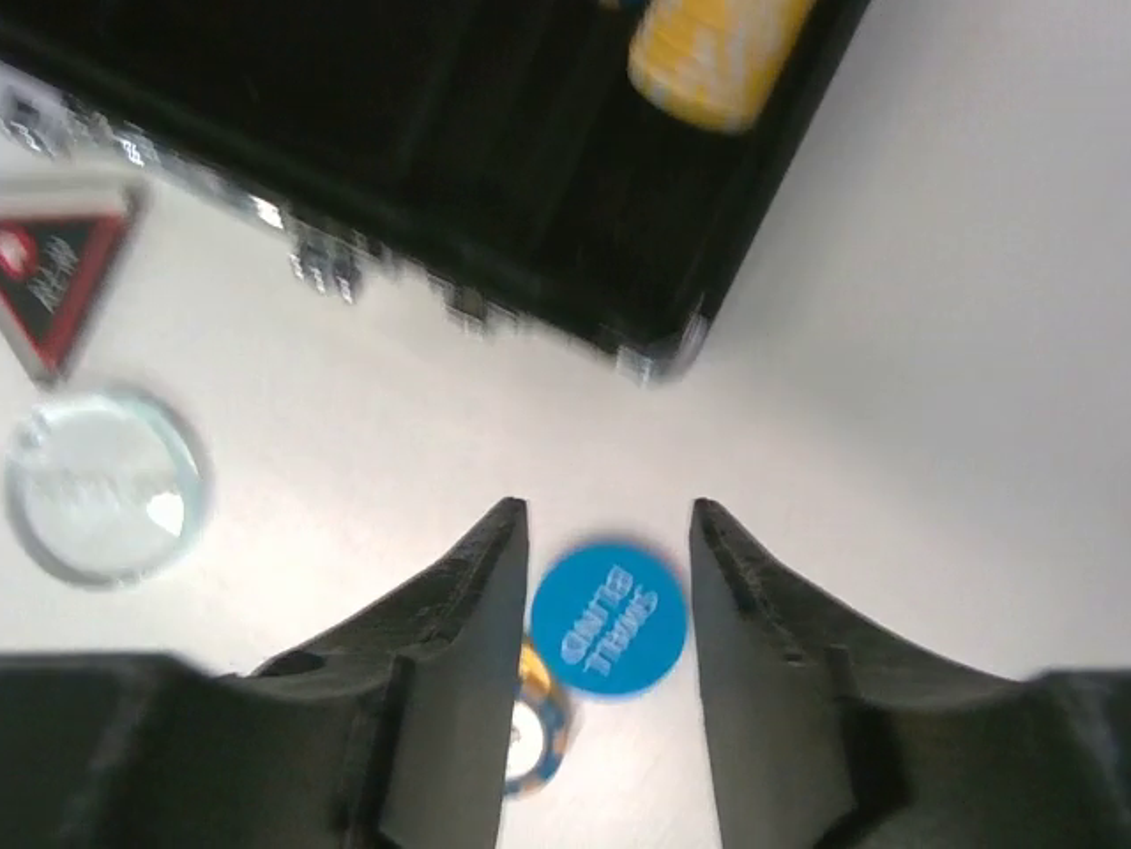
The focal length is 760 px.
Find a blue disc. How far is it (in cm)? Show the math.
Position in the image: (608, 618)
Edges: (608, 543), (608, 696)
Span in the image = 696 − 543 = 153 px
Actual span ≈ 4.9 cm
Distance = focal length × actual span / span in the image = 760 × 4.9 / 153 = 24.3 cm
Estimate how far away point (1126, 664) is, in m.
0.237
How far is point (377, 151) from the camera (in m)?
0.214
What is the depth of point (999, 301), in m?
0.231
